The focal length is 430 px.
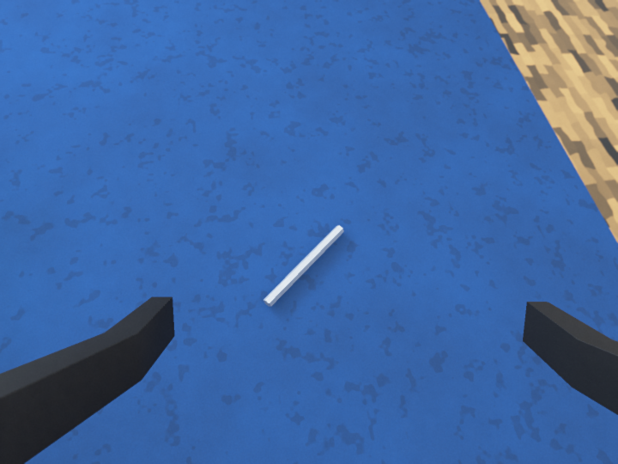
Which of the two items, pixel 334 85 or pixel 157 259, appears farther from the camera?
pixel 334 85

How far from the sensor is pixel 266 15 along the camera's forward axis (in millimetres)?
349

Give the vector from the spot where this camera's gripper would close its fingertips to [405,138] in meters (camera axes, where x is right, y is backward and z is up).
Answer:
(0.055, -0.168, 0.090)

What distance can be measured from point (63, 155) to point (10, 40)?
0.383ft

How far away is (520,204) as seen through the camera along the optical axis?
0.918ft

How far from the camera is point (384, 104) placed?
0.313 meters

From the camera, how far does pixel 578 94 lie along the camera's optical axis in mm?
1501

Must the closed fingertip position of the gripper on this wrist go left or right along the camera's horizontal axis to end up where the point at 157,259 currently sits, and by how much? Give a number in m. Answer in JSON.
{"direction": "left", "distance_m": 0.094}

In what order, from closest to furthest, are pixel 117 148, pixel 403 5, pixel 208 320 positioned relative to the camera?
1. pixel 208 320
2. pixel 117 148
3. pixel 403 5

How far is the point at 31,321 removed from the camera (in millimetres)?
213

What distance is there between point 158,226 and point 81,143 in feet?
0.260

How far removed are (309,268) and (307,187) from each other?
5.5cm

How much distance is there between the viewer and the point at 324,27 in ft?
1.146

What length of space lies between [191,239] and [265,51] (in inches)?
6.55

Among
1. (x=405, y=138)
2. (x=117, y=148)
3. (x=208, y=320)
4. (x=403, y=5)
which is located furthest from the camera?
(x=403, y=5)

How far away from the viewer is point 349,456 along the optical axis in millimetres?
198

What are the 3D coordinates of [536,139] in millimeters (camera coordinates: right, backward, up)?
(163, -311, 66)

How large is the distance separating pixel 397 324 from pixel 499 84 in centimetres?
21.9

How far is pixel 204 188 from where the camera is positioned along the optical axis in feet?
0.859

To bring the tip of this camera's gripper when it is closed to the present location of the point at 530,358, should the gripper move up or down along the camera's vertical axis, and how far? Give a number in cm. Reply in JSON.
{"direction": "down", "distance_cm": 4.1}

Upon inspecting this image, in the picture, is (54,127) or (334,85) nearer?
(54,127)

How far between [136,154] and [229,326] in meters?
0.127

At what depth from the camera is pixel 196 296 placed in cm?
22.8

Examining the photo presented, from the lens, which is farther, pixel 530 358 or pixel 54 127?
pixel 54 127

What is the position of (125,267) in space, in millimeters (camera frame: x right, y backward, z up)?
(-98, -232, -19)

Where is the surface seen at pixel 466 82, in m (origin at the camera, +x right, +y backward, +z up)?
(0.121, -0.333, 0.115)

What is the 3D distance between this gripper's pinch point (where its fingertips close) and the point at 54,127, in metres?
0.242
